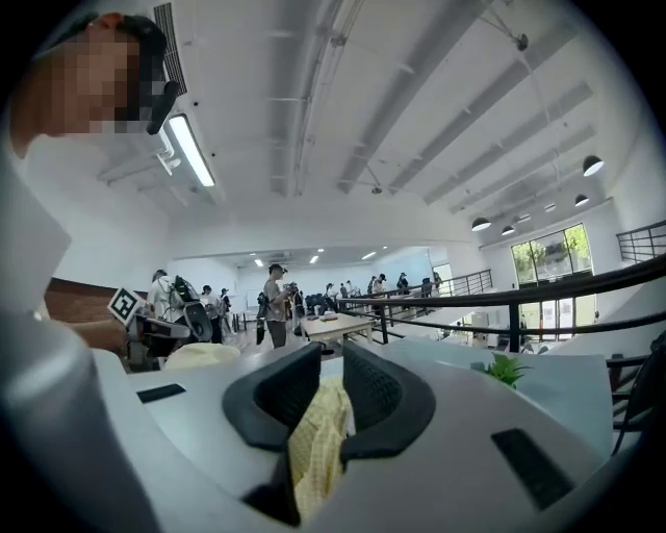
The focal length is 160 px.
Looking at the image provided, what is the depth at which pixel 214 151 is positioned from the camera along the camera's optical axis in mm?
1800

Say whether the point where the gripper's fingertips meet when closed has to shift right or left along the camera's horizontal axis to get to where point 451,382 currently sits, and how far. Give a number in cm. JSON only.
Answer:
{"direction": "right", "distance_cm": 48.4}

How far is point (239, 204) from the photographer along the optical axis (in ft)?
9.92

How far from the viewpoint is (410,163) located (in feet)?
10.34

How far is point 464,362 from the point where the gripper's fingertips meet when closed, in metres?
0.89

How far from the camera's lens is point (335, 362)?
876 millimetres

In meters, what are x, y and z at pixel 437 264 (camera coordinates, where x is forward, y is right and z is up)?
(4.864, 3.684, -0.020)

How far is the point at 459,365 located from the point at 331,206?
363.8 centimetres

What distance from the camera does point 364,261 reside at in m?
5.52

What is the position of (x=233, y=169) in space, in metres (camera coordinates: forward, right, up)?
(2.285, -1.736, 1.694)

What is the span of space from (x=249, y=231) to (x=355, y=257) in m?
3.77

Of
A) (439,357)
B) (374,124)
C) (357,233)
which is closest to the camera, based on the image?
(439,357)

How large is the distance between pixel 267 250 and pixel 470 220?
7.90 m

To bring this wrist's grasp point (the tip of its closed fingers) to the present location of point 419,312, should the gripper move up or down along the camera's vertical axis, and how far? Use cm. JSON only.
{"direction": "down", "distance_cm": 135.4}

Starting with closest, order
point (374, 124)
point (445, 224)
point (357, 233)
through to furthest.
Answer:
point (374, 124), point (357, 233), point (445, 224)

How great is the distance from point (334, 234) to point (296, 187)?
51.88 inches

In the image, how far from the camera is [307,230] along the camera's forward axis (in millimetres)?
3343

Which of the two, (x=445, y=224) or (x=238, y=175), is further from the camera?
(x=445, y=224)

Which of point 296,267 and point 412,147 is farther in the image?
point 296,267

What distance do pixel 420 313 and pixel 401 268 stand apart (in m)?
1.77

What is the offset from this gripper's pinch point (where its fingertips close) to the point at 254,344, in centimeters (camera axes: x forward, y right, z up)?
(345.4, -196.8, -199.5)

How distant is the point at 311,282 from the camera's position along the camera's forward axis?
5.33m

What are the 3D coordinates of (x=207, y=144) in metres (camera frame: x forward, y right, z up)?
(1.619, -1.828, 1.778)

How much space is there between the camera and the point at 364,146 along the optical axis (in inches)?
98.39

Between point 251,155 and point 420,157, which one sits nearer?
point 251,155

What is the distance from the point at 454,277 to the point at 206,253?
22.528 ft

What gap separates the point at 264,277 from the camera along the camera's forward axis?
5.65 m
